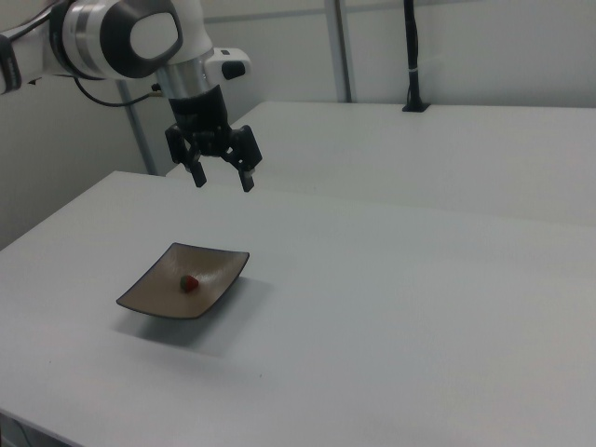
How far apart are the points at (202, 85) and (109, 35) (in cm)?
15.3
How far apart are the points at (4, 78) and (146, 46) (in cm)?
16.6
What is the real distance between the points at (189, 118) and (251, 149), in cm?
9.9
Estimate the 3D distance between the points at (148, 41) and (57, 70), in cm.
14.0
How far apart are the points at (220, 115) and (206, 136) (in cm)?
4.4
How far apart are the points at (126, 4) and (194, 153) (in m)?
0.257
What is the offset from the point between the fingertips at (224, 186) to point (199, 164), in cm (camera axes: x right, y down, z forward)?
-4.1, -3.6, 0.7
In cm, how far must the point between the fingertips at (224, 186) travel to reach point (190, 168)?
6.2
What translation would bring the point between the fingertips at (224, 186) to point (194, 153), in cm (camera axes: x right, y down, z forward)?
-4.2, -4.8, -3.9
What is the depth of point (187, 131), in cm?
80.8
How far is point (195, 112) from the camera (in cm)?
78.7
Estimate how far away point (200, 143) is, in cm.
84.7
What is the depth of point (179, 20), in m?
0.712
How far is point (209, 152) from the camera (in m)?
0.851
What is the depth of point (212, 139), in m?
0.832
